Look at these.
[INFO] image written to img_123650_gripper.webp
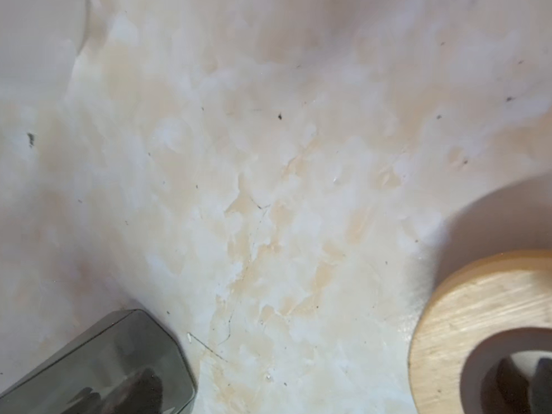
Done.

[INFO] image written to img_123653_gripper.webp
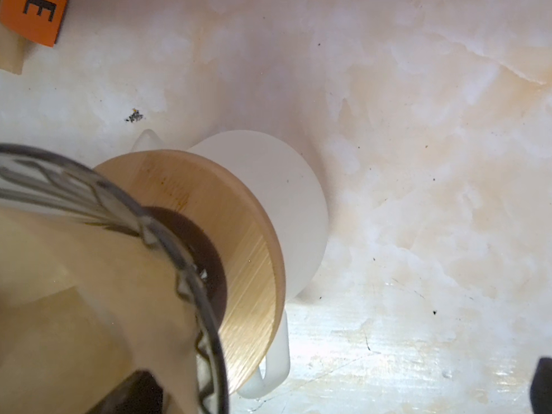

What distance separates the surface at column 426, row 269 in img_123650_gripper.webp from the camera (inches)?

Around 6.1in

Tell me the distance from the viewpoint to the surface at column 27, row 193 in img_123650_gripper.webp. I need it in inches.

Around 13.6in

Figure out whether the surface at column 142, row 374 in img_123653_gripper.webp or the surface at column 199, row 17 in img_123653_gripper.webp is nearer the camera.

The surface at column 142, row 374 in img_123653_gripper.webp

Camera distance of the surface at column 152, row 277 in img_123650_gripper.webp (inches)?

Around 11.0in

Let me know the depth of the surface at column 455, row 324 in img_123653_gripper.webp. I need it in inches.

Around 8.8in

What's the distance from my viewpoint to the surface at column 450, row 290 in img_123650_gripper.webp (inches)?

Around 5.0in

